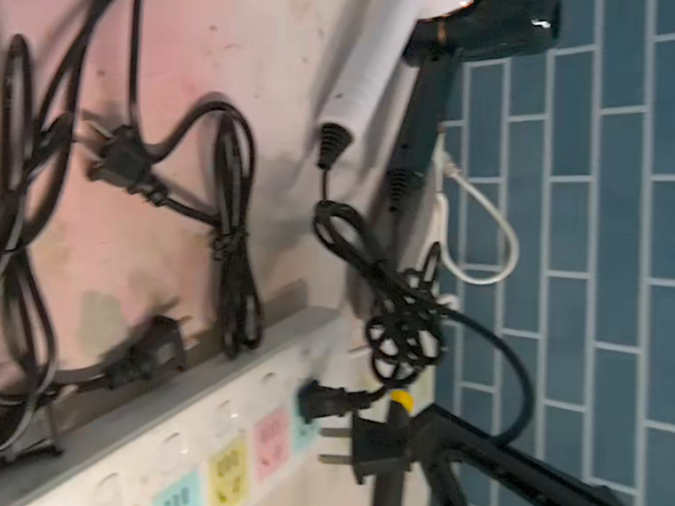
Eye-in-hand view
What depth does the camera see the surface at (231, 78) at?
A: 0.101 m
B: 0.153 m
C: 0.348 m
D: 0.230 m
C: 0.348 m
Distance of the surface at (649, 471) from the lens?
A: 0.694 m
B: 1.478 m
A: 0.694 m
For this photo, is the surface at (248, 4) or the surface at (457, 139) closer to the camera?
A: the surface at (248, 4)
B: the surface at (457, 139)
A: the surface at (248, 4)
